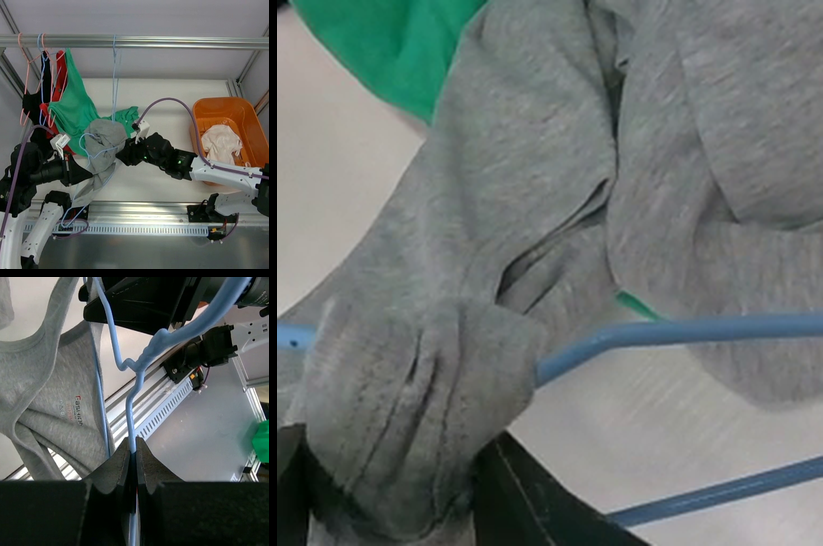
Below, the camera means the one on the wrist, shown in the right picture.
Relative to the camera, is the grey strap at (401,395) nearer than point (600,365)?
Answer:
yes
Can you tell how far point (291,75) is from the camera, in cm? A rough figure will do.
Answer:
approx. 46 centimetres
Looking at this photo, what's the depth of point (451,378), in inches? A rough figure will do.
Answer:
approx. 5 inches
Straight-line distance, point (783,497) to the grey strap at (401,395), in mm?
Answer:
approx. 215 millimetres
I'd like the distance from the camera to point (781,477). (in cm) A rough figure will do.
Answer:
approx. 31 centimetres
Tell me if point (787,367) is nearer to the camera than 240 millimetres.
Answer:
no
